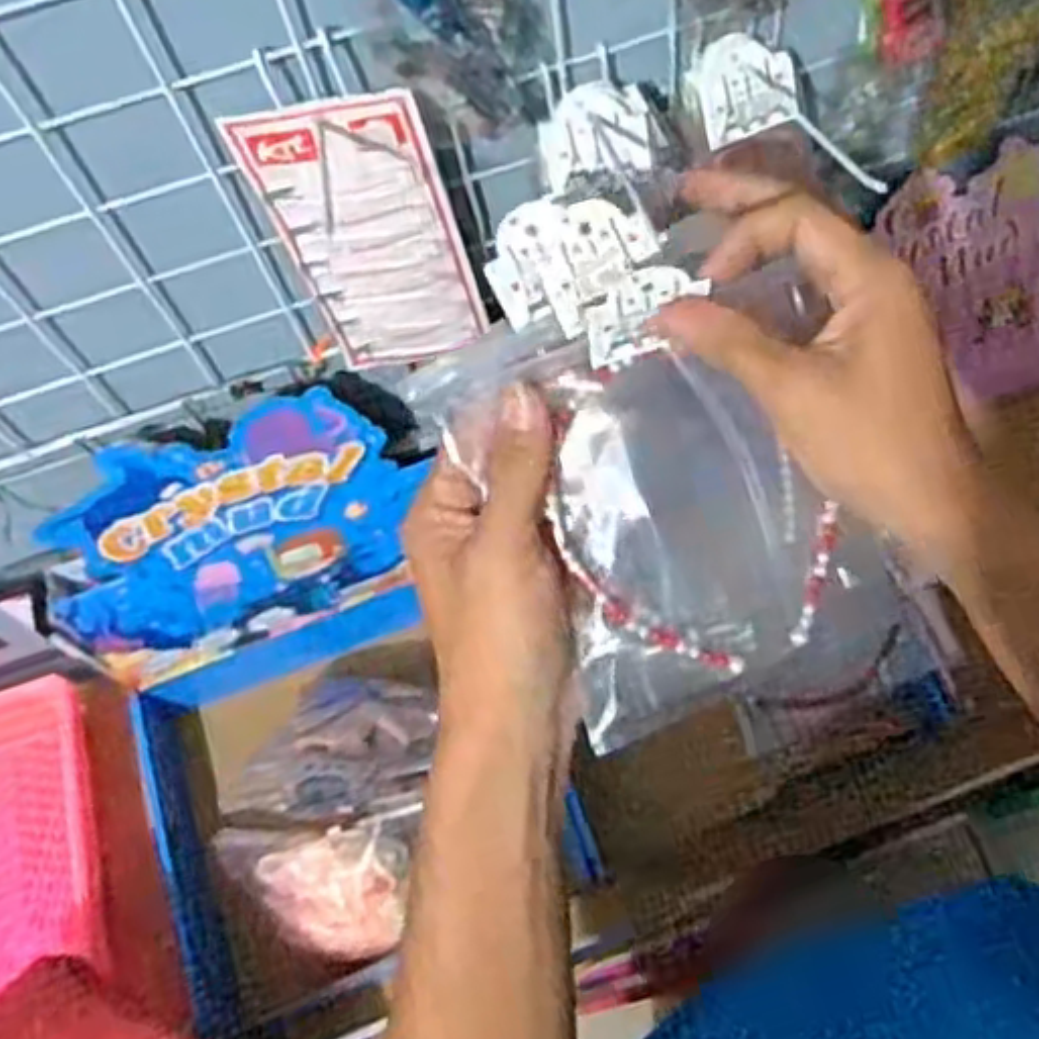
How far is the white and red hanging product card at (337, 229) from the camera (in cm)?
58.5
